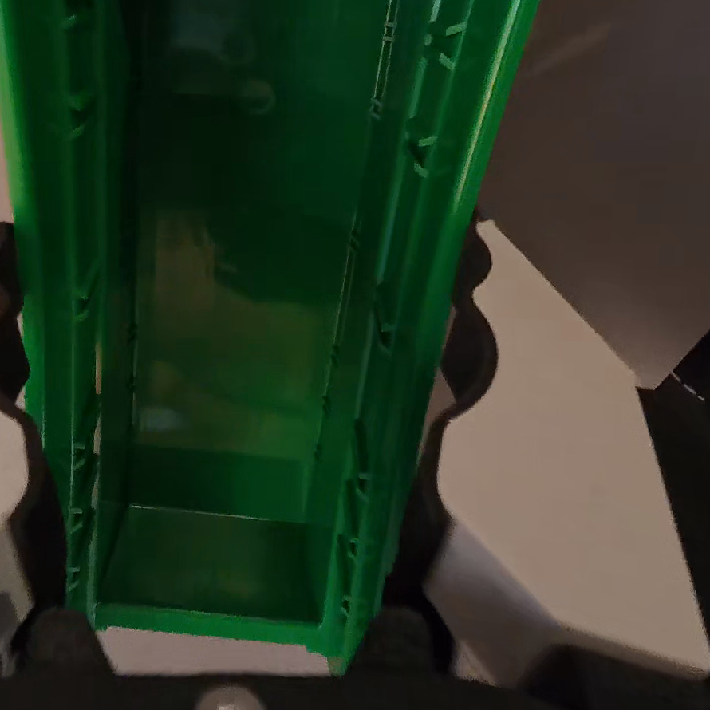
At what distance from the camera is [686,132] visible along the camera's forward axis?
0.934 feet

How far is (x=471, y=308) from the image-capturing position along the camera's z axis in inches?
4.18

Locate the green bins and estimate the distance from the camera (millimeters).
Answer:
[257,96], 189 millimeters

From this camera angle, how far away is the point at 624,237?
0.998 ft

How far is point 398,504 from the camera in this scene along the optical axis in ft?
0.557

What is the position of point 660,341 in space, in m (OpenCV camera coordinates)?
(0.136, -0.011, 0.333)

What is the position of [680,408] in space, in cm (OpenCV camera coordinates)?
(18.0, 2.5, 42.1)

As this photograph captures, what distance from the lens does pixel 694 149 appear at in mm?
289

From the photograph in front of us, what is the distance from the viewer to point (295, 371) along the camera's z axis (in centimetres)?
23.7

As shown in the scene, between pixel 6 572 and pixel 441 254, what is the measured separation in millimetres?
100

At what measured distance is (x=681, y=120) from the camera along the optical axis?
0.281 m

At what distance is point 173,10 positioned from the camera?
0.567 feet

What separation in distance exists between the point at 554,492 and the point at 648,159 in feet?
0.820
